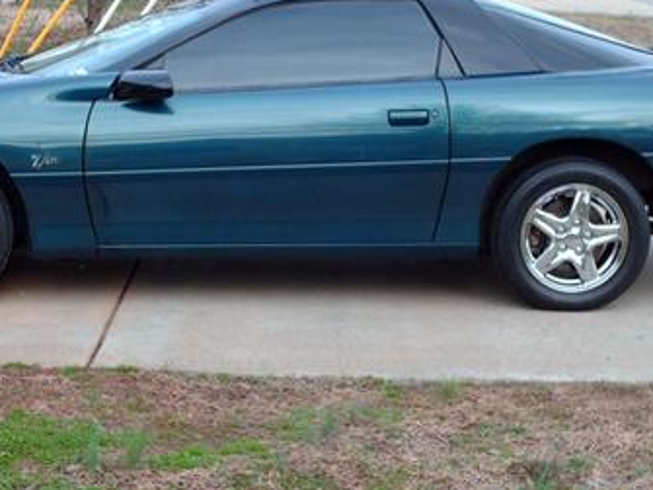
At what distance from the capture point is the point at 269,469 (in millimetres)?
5011

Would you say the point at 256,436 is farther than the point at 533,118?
No

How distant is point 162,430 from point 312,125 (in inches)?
81.6

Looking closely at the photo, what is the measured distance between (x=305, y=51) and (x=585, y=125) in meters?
1.29

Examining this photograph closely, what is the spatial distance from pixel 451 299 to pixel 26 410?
253 cm

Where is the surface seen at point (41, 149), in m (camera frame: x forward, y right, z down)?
(7.01, -1.24, -0.41)

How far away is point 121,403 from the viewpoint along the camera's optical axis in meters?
5.71

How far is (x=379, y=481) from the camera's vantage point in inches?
195

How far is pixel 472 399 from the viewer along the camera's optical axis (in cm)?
586

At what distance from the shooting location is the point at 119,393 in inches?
230

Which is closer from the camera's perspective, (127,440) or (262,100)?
(127,440)

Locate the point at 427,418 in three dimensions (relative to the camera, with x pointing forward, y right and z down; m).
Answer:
(5.59, 0.35, 0.59)

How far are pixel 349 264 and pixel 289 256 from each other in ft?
3.08

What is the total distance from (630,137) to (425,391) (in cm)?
188

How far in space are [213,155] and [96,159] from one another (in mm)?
507

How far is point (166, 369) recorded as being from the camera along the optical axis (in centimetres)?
617

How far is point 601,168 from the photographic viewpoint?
723 cm

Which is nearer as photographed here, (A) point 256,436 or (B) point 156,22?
(A) point 256,436

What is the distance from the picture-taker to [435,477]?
197 inches

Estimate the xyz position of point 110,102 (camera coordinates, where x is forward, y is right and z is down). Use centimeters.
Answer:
(708, -95, -62)

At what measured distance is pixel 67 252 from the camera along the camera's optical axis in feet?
23.5
